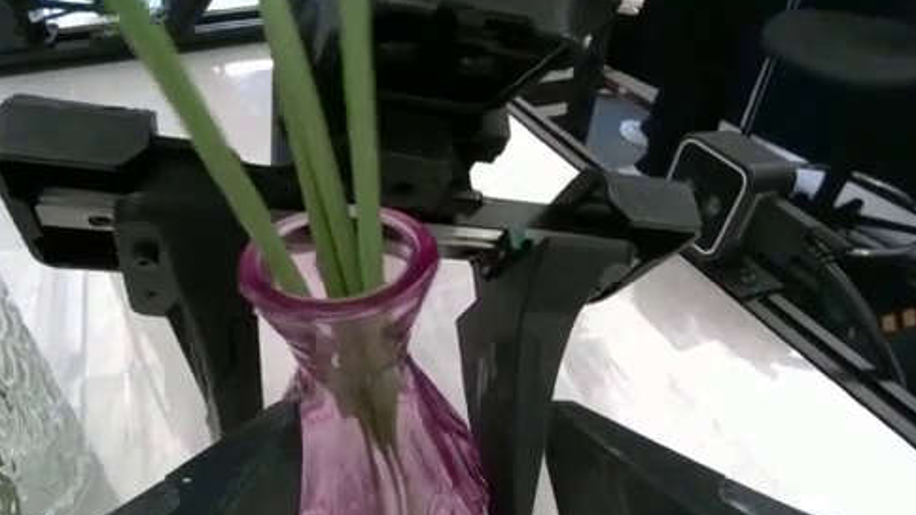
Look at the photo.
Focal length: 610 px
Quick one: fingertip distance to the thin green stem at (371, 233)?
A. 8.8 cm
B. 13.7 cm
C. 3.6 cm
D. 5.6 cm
C
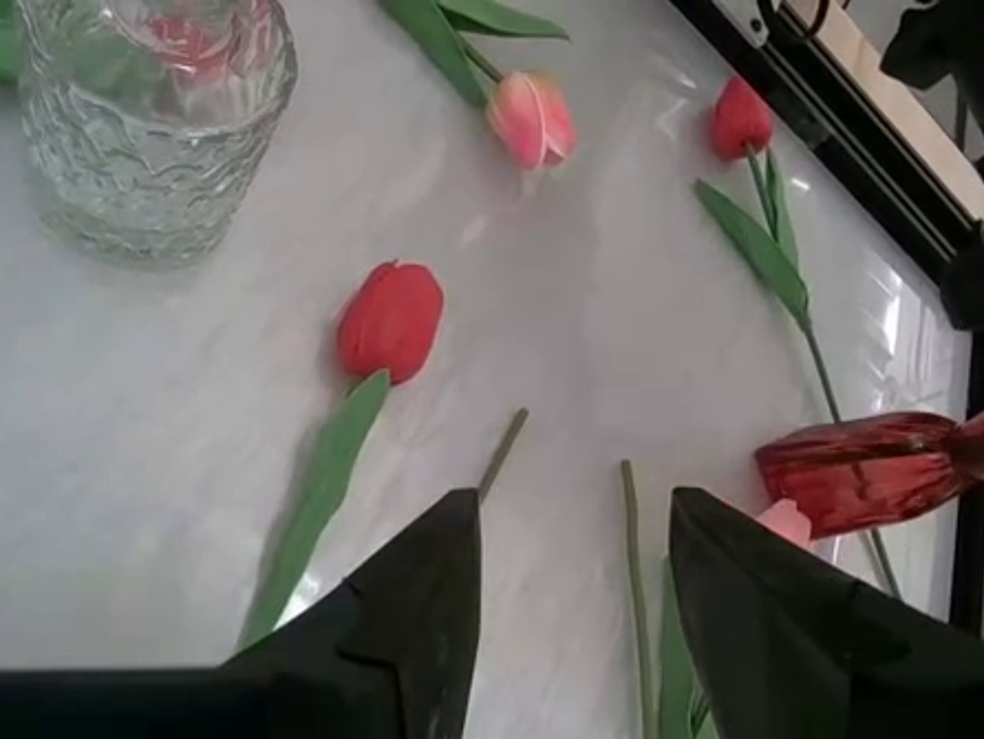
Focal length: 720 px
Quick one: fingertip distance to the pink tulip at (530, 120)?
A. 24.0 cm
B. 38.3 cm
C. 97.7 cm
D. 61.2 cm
A
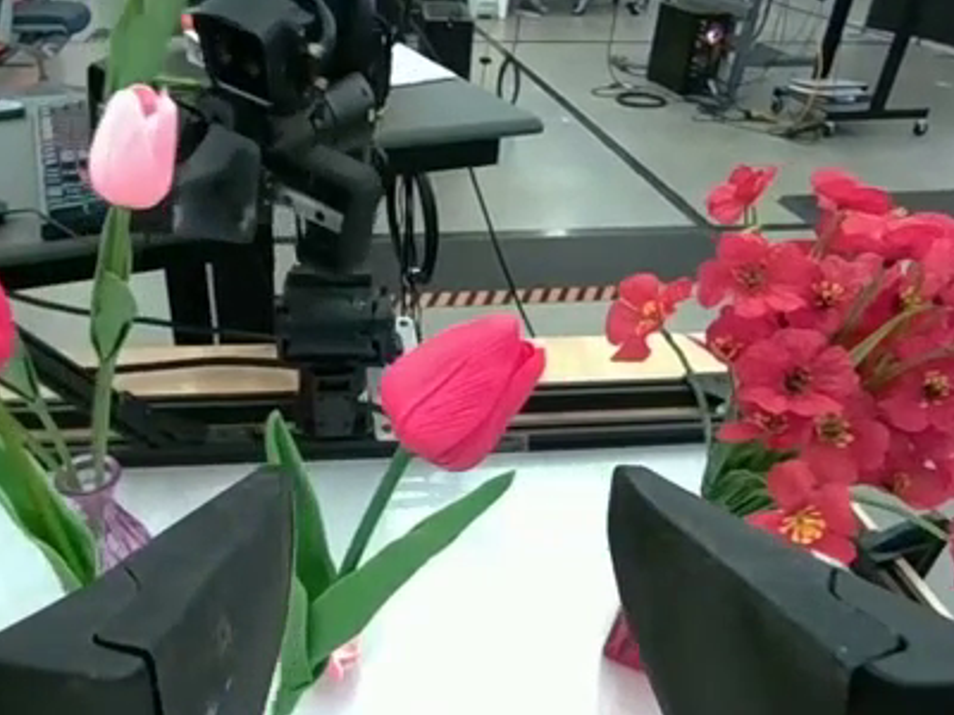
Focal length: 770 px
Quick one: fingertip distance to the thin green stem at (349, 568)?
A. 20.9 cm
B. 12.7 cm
B
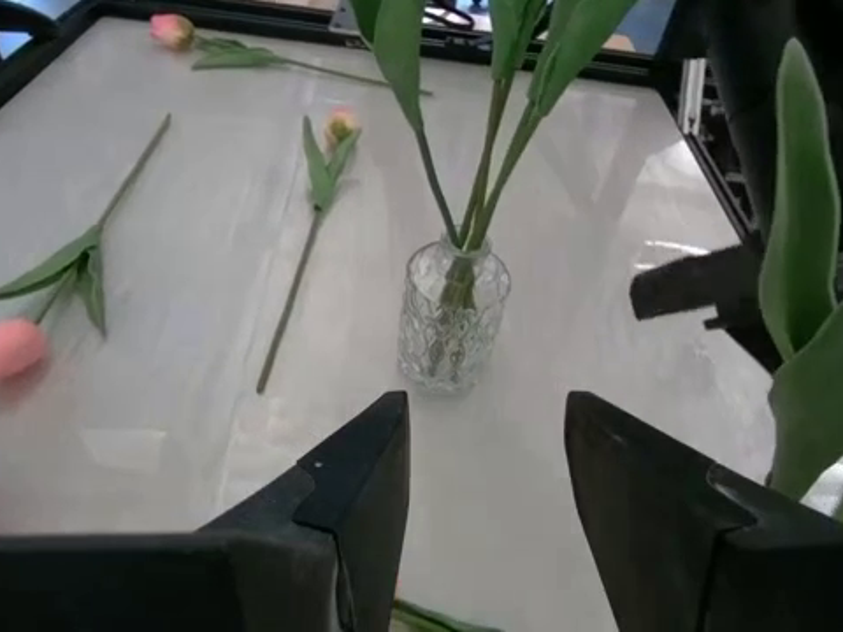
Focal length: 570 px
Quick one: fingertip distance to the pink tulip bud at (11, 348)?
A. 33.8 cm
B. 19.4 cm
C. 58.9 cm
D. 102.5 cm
A
